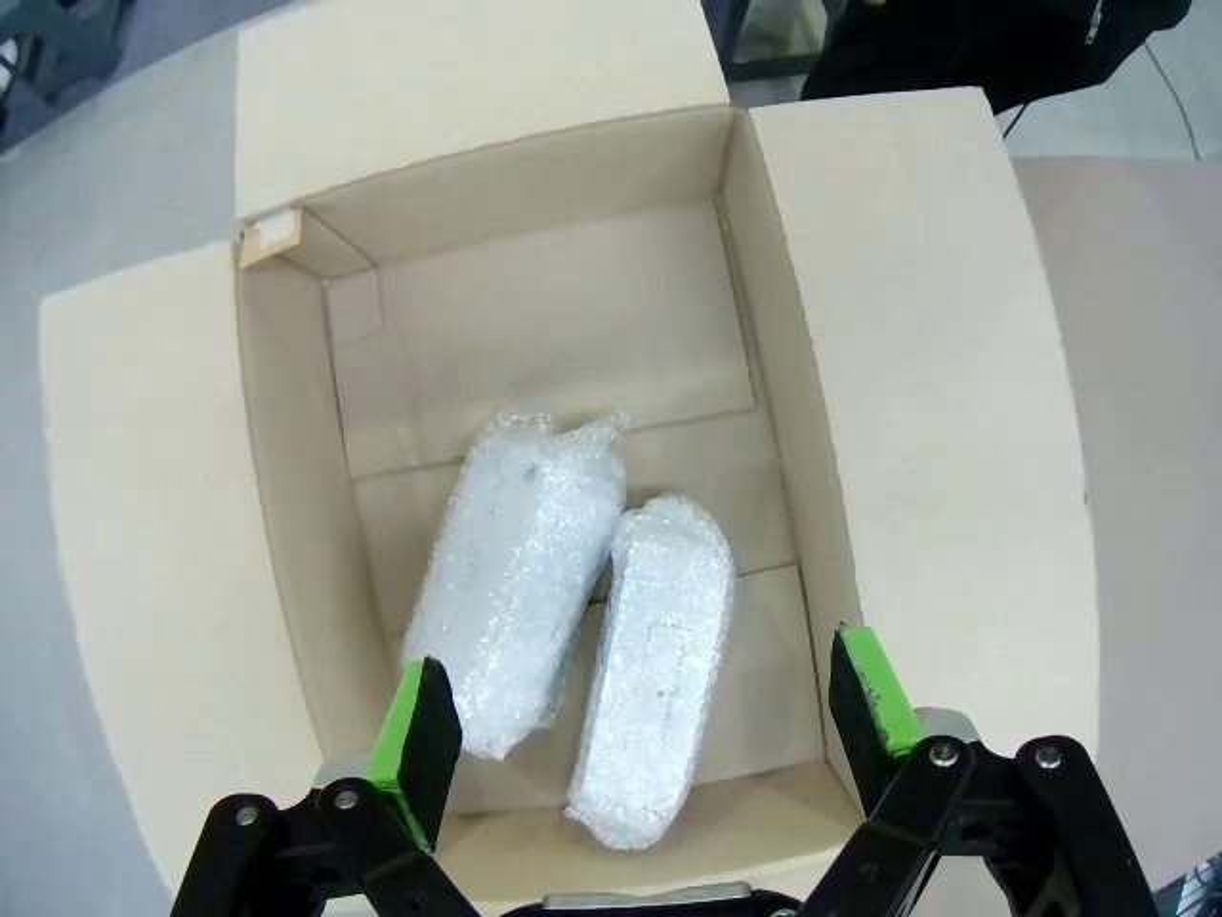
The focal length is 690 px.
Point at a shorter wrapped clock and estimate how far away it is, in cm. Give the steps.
Pixel: (655, 665)
Opposite edges: (596, 664), (714, 684)
Apparent size = √((714 − 596)² + (684 − 664)²) = 120 px
Actual size ≈ 5.5 cm
Distance = focal length × actual size ÷ apparent size = 690 × 5.5 ÷ 120 = 31.6 cm
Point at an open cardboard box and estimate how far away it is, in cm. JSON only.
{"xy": [535, 287], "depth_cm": 38.3}
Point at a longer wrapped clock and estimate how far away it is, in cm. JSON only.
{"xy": [512, 583], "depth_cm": 30.6}
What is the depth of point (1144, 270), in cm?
36.6
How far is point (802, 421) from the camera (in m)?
0.315
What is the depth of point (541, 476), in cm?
31.4
